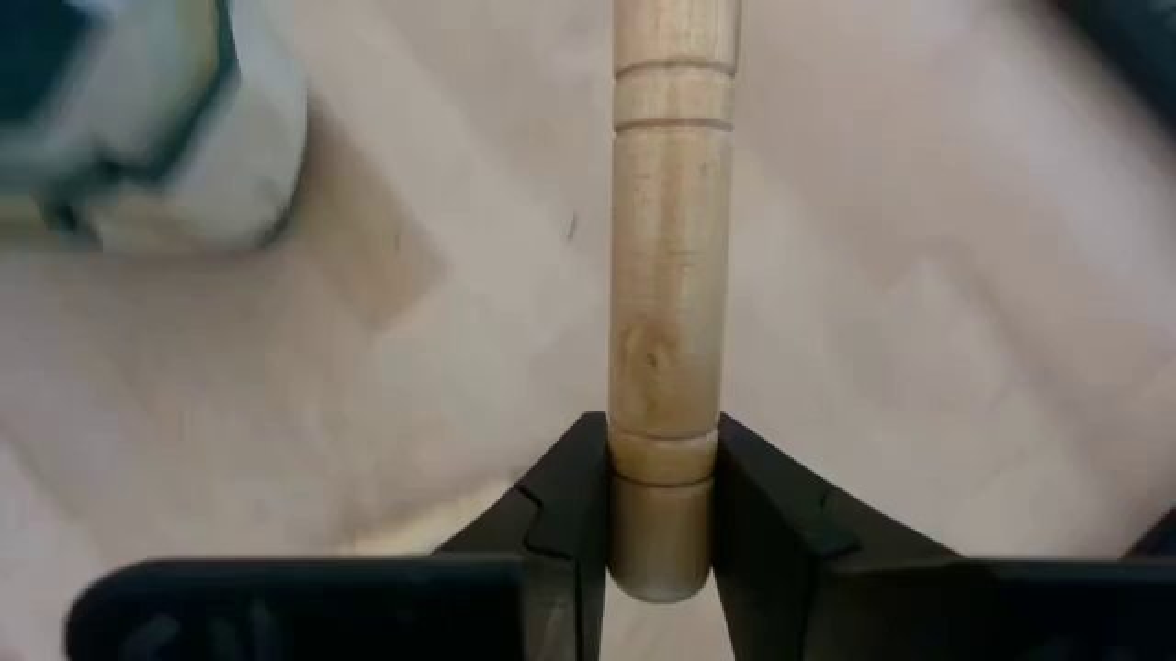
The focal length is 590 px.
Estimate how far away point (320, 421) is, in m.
0.257
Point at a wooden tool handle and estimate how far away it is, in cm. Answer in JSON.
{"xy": [675, 54], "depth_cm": 8.0}
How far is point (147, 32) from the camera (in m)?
0.146
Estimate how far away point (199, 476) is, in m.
0.253
